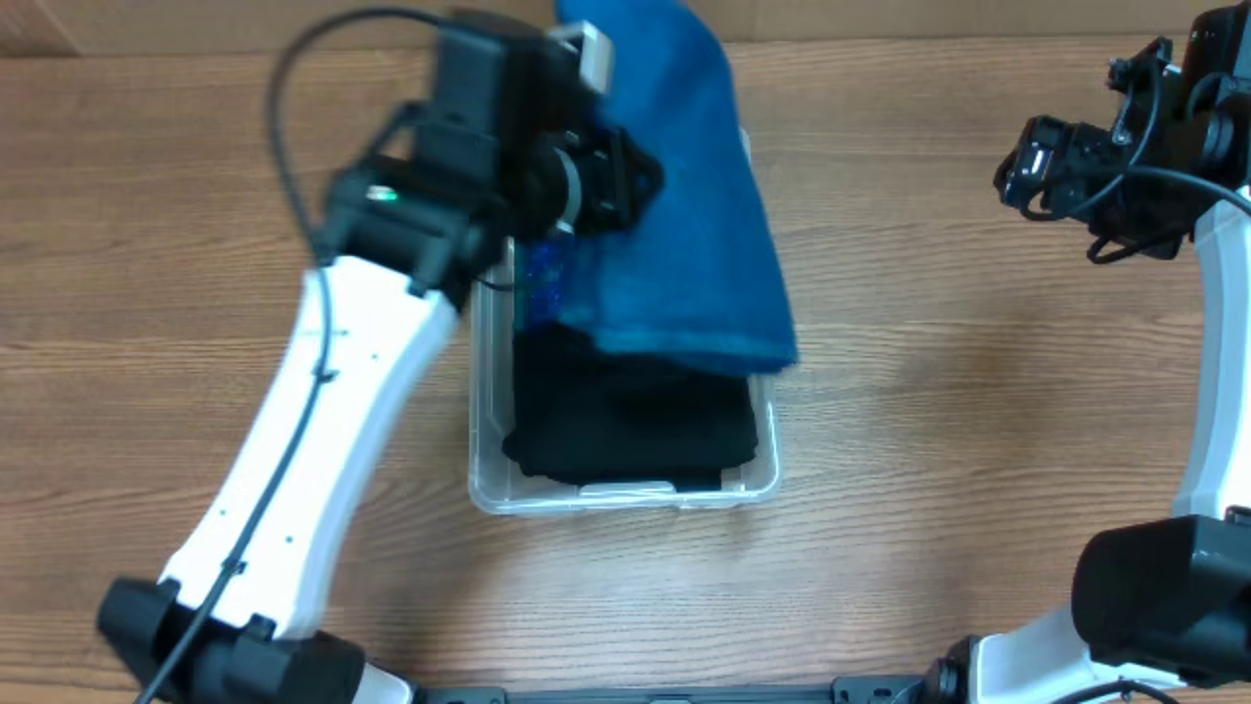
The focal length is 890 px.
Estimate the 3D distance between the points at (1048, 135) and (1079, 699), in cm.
39.0
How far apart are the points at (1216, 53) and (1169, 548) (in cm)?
31.6
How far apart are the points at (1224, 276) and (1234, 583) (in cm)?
16.3
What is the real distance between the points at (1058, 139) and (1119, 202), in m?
0.073
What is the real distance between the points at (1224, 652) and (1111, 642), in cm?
5.3
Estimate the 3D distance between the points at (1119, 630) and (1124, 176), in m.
0.309
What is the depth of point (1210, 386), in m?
0.463
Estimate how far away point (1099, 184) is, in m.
0.626
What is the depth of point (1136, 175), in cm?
58.8
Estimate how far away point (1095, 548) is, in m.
0.499
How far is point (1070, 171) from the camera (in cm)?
63.7
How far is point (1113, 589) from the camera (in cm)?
46.9
